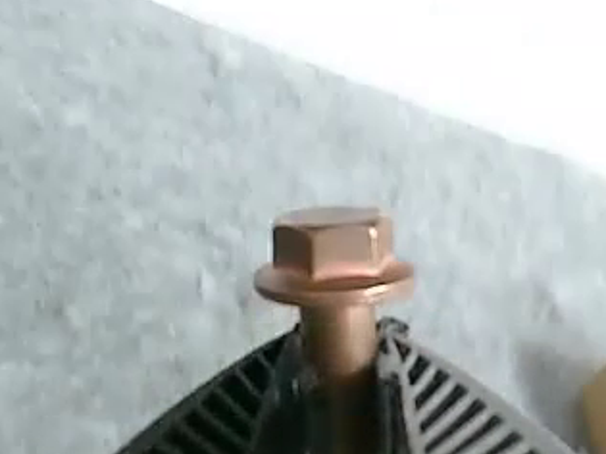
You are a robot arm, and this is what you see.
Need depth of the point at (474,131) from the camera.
Somewhere near 19.5 inches.
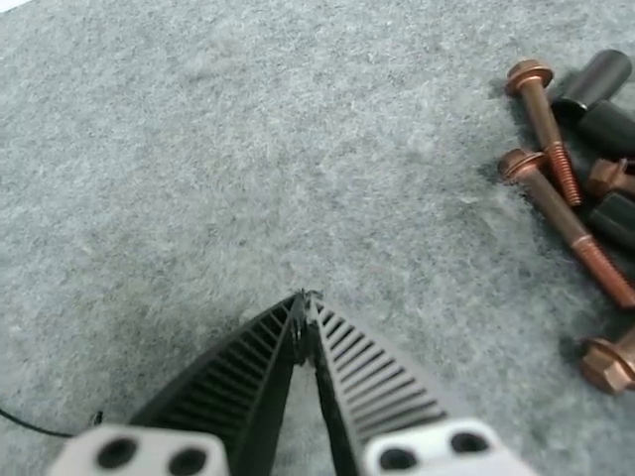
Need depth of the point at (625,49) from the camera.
Somewhere near 8.4 inches.
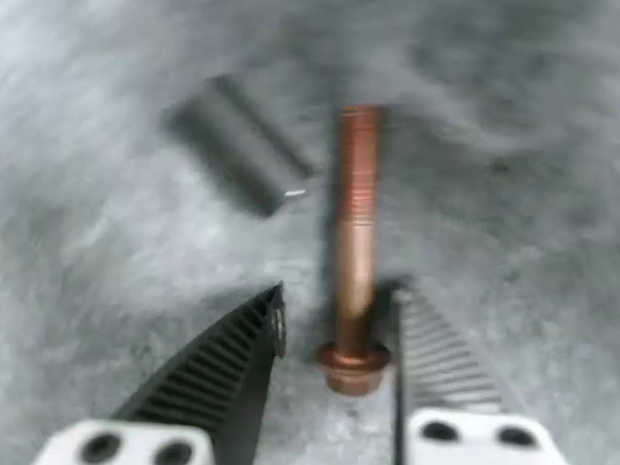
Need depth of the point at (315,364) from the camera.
Somewhere near 5.1 inches.
